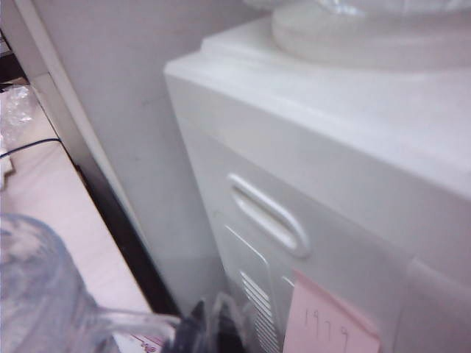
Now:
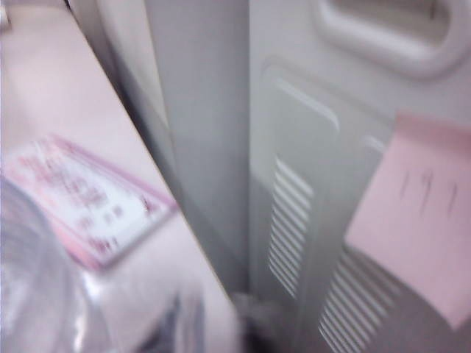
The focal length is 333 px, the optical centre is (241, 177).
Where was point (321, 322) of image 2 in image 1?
out of view
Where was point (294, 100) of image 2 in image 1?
[238, 240]
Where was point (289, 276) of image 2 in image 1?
out of view
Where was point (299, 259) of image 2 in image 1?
[276, 342]
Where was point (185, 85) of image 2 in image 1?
[162, 226]
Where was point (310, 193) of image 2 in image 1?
[267, 298]
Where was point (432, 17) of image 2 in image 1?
[288, 229]
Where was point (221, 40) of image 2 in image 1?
[183, 192]
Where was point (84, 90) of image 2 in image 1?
[86, 236]
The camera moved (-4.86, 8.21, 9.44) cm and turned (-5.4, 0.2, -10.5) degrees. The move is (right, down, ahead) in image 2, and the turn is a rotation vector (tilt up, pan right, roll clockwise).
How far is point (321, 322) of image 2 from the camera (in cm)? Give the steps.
Match in image 1: out of view, so can't triangulate
Estimated depth ~ 32.9 cm
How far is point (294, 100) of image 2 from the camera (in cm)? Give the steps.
Match in image 1: (238, 240)
Lens distortion: small
Corrected for the turn = (238, 240) rotated by (5.4, -0.2, 10.5) degrees = (228, 206)
Shift in y = 206 - 100 = 106 px
Pixels from centre = 206 - 177 = 29 px
Depth = (focal length * move down - pixels from centre * move ahead) / shift = (333 * 8.21 - 29 * 9.44) / 106 = (2733.93 - 273.76) / 106 = 2460.17 / 106 = 23.2 cm
